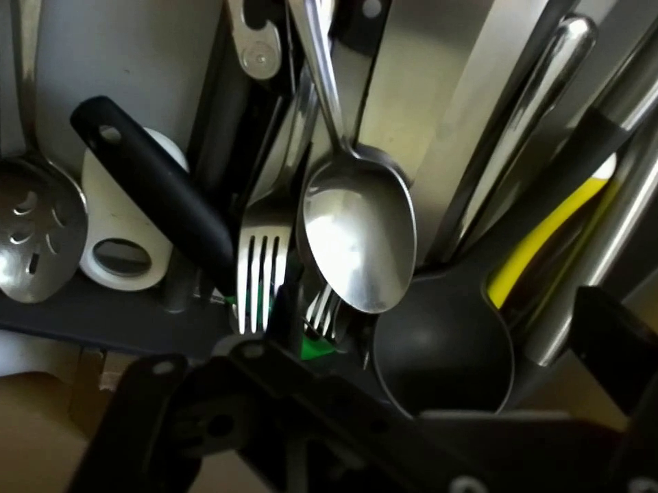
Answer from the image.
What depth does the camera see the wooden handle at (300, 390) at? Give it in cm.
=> Can't see any wooden handle.
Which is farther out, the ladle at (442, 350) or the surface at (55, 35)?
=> The ladle at (442, 350).
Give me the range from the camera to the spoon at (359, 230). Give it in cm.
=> 23.2 centimeters.
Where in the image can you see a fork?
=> (261, 273)
